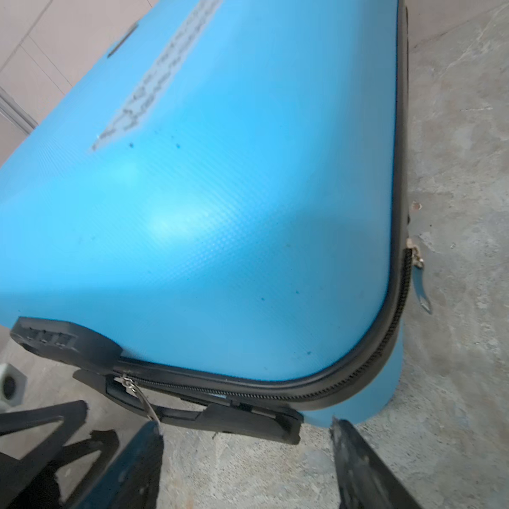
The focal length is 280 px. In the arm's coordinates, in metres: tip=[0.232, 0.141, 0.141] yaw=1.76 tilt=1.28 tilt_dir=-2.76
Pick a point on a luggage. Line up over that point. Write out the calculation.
Luggage: pixel (185, 230)
Going straight down, the gripper lands at: (349, 494)
Error right in the picture ≈ 0.016 m (as if seen from straight overhead; perspective puts the point's pixel left of the landing spot)
Error up in the picture ≈ 0.034 m
Picture right, in the arm's axes = (cos(yaw), sin(yaw)) = (cos(1.76), sin(1.76)) = (-0.188, 0.982)
Picture up, in the arm's axes = (-sin(yaw), cos(yaw)) = (-0.982, -0.188)
Move = error right × picture right + error up × picture up = 0.016 × (-0.188, 0.982) + 0.034 × (-0.982, -0.188) = (-0.036, 0.009) m
Target = tip + move = (0.232, 0.141) + (-0.036, 0.009) = (0.196, 0.150) m
Distance to move = √((-0.036)² + 0.009²) = 0.037 m
Already lined up (within 0.02 m)? 0.037 ≥ 0.02, so no
